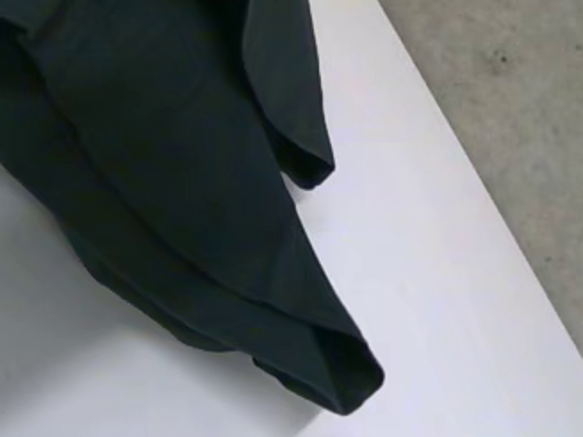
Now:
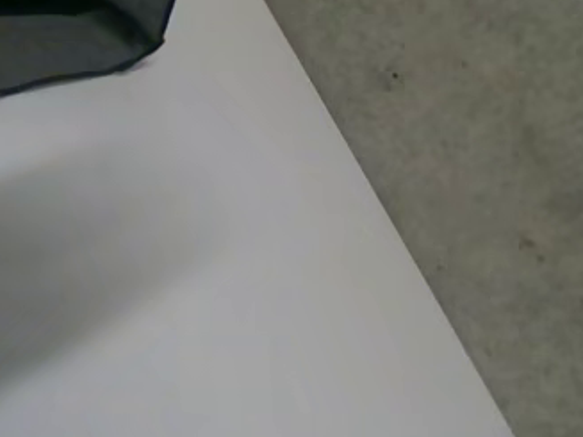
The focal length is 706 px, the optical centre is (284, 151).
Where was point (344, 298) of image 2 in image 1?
[452, 284]
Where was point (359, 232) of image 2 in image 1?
[465, 219]
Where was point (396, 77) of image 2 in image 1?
[505, 61]
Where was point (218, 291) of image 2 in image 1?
[328, 269]
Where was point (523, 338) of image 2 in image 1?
out of view
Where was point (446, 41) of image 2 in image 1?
[559, 24]
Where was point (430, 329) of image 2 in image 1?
[539, 321]
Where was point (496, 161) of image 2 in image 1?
out of view
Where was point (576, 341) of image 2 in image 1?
out of view
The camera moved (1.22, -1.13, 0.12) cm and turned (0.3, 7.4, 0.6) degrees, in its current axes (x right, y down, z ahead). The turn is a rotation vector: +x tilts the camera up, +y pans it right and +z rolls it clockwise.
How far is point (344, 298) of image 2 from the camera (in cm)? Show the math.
Same point in image 1: (452, 284)
Lens distortion: small
Without the rotation = (452, 284) rotated by (-0.3, -7.4, -0.6) degrees = (359, 284)
Shift in x = 359 − 344 = 15 px
Pixels from centre = 359 − 284 = 75 px
Depth = (focal length × move right − pixels from centre × move ahead) ÷ shift = (706 × 1.22 − 75 × 0.12) ÷ 15 = (861.32 − 9) ÷ 15 = 852.32 ÷ 15 = 56.8 cm
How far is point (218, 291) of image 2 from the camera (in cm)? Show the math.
Same point in image 1: (328, 269)
Lens distortion: small
Without the rotation = (328, 269) rotated by (-0.3, -7.4, -0.6) degrees = (238, 273)
Shift in x = 238 − 218 = 20 px
Pixels from centre = 238 − 284 = -46 px
Depth = (focal length × move right − pixels from centre × move ahead) ÷ shift = (706 × 1.22 − (-46) × 0.12) ÷ 20 = (861.32 − (-5.52)) ÷ 20 = 866.84 ÷ 20 = 43.3 cm
